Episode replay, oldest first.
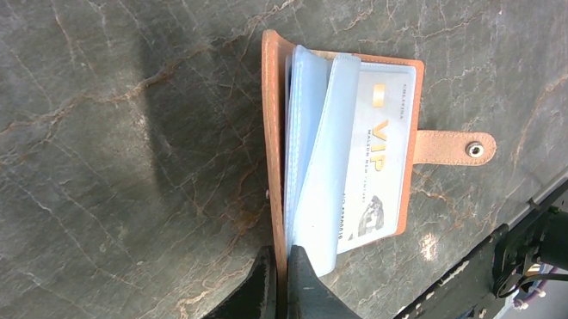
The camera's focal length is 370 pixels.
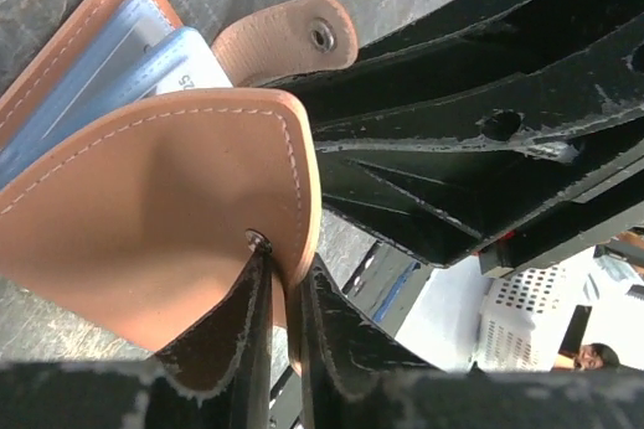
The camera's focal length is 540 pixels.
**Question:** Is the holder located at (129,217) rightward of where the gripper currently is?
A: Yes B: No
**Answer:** B

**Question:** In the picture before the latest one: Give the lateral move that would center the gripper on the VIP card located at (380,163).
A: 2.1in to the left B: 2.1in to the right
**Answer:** B

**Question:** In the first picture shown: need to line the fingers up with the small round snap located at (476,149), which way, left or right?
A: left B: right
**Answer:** B

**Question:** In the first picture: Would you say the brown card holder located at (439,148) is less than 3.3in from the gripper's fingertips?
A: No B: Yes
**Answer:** A

